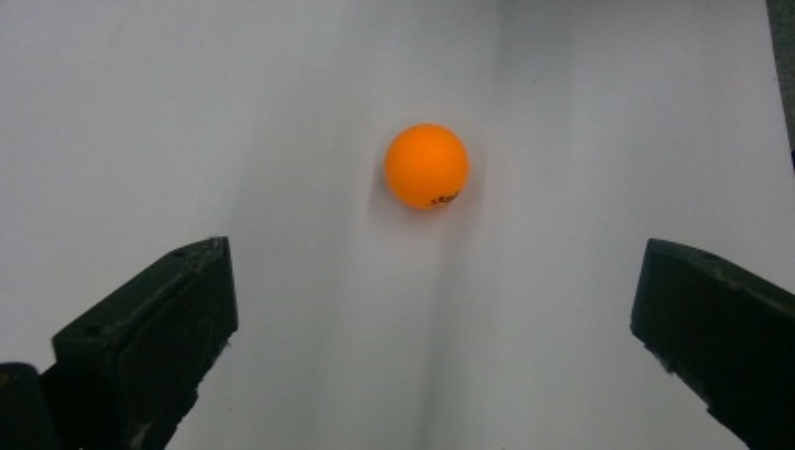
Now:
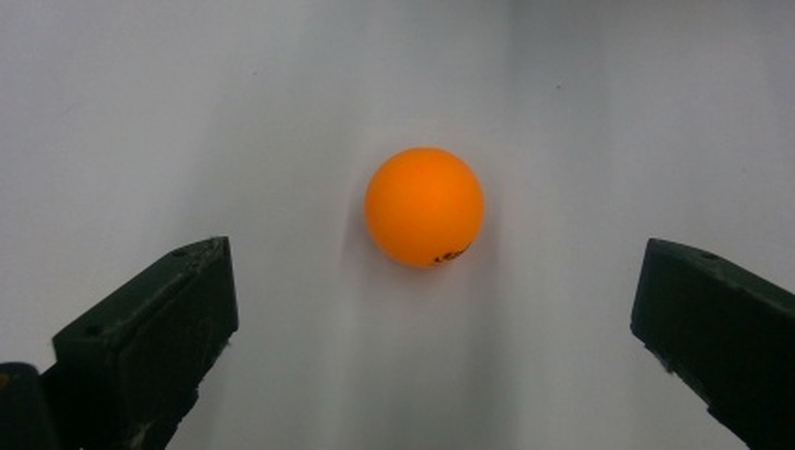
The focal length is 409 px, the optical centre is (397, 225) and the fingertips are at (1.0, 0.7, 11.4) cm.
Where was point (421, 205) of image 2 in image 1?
[422, 162]
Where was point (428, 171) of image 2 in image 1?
[429, 139]
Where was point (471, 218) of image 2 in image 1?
[459, 174]
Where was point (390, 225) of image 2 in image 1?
[402, 177]
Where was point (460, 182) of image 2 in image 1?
[452, 148]
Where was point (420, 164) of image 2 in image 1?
[424, 134]
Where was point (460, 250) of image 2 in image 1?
[450, 195]
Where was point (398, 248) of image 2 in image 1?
[407, 193]
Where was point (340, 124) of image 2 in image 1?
[365, 110]
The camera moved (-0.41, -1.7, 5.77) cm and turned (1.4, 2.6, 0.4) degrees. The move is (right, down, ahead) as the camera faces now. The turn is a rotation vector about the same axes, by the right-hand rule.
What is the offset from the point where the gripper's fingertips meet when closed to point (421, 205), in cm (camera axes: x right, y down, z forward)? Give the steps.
Same point in image 1: (422, 162)
Lens distortion: small
Without the rotation = (422, 162) rotated by (-1.4, -2.6, -0.4) degrees = (403, 172)
Parallax in y = 172 − 205 = -33 px
Pixels from centre = 172 − 225 = -53 px
Depth = (focal length × move down − pixels from centre × move ahead) / parallax = (409 × (-1.7) − (-53) × 5.77) / (-33) = (-695.3 − (-305.81)) / (-33) = -389.49 / (-33) = 11.8 cm
Right of the camera = (x − centre x) × depth / focal length = (421 − 397) × 11.8 / 409 = 0.7 cm
Down from the camera = (y − centre y) × depth / focal length = (205 − 225) × 11.8 / 409 = -0.6 cm
From the fingertips = (right, down, depth) − fingertips = (0.7, -0.6, 11.8) − (1.0, 0.7, 11.4) = (-0.3, -1.3, 0.4) cm
Between the fingers? maybe
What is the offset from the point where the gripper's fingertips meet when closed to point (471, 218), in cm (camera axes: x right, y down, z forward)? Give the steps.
Same point in image 1: (459, 174)
Lens distortion: small
Without the rotation = (459, 174) rotated by (-1.4, -2.6, -0.4) degrees = (440, 184)
Parallax in y = 184 − 218 = -34 px
Pixels from centre = 184 − 225 = -41 px
Depth = (focal length × move down − pixels from centre × move ahead) / parallax = (409 × (-1.7) − (-41) × 5.77) / (-34) = (-695.3 − (-236.57)) / (-34) = -458.73 / (-34) = 13.5 cm
Right of the camera = (x − centre x) × depth / focal length = (471 − 397) × 13.5 / 409 = 2.4 cm
Down from the camera = (y − centre y) × depth / focal length = (218 − 225) × 13.5 / 409 = -0.2 cm
From the fingertips = (right, down, depth) − fingertips = (2.4, -0.2, 13.5) − (1.0, 0.7, 11.4) = (1.4, -0.9, 2.1) cm
Between the fingers? no
